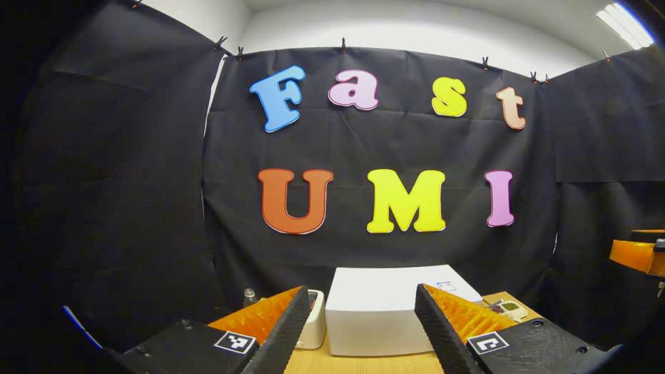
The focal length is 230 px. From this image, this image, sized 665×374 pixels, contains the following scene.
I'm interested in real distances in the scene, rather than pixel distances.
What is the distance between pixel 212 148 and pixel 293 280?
0.706 meters

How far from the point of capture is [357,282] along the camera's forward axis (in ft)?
1.890

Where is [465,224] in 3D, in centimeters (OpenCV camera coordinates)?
(55.5, 18.2, 83.1)

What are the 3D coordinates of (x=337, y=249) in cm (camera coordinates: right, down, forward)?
(1.3, 27.7, 86.2)

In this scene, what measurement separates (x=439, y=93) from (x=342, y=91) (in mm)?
437

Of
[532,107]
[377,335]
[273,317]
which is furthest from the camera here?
[532,107]

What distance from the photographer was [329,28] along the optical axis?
92.1 centimetres

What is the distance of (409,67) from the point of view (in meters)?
0.886

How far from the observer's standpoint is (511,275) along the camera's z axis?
0.756 meters

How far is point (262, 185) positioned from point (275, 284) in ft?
1.520

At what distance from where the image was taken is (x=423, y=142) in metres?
0.869

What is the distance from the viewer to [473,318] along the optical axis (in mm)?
77

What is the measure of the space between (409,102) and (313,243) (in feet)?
2.542

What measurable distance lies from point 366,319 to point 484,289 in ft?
2.443

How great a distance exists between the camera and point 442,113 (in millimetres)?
862

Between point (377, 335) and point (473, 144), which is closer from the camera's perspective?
point (377, 335)

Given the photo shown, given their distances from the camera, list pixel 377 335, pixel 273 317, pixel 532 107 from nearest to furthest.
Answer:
pixel 273 317 → pixel 377 335 → pixel 532 107

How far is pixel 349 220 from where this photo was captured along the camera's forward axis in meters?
0.868

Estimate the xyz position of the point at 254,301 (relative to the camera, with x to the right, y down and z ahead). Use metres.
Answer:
(-0.237, 0.364, 0.551)

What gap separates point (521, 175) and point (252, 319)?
1157 millimetres

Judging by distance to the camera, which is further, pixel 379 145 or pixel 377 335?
pixel 379 145

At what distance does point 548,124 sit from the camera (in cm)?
74.0

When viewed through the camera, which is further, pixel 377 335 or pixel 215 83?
pixel 215 83
